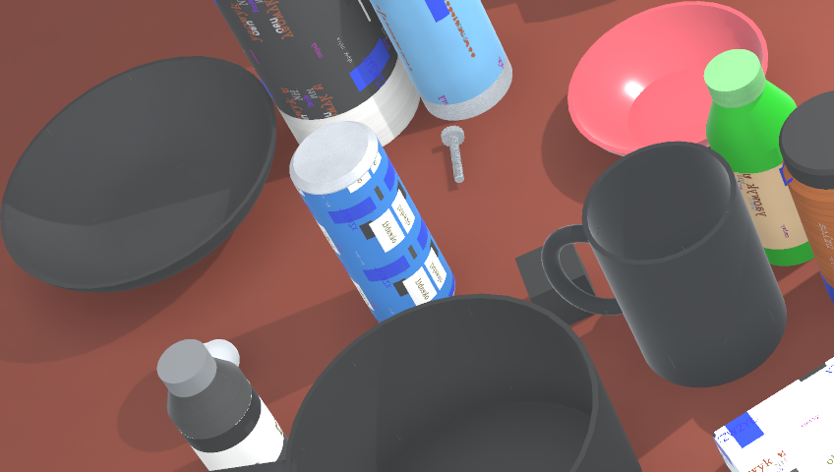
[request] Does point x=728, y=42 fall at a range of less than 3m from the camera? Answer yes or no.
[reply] yes
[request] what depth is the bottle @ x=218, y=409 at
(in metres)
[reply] About 1.26m from the camera.
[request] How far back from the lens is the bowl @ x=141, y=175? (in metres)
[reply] Estimated at 1.52m.
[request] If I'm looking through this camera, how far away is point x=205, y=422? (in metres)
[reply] Estimated at 1.26m.
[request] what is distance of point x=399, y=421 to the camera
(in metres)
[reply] 1.27m or so.
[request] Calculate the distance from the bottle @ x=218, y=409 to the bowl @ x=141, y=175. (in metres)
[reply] I'd say 0.30m.
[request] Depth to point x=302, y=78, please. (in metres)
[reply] Somewhere near 1.41m.
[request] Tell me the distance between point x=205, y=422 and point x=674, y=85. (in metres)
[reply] Just about 0.36m.
